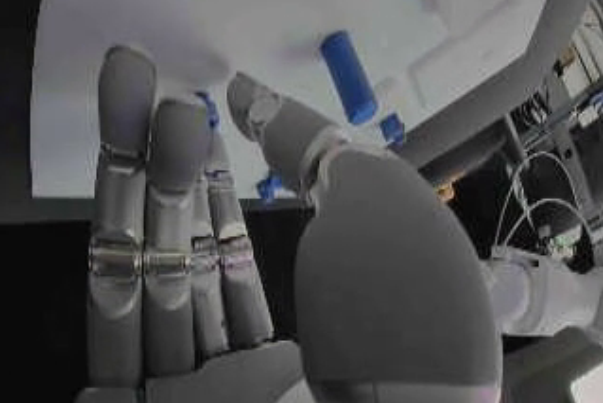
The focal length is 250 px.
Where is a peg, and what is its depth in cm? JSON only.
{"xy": [348, 76], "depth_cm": 11.2}
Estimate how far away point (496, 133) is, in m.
0.978
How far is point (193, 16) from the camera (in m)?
0.087
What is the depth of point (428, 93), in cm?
23.8
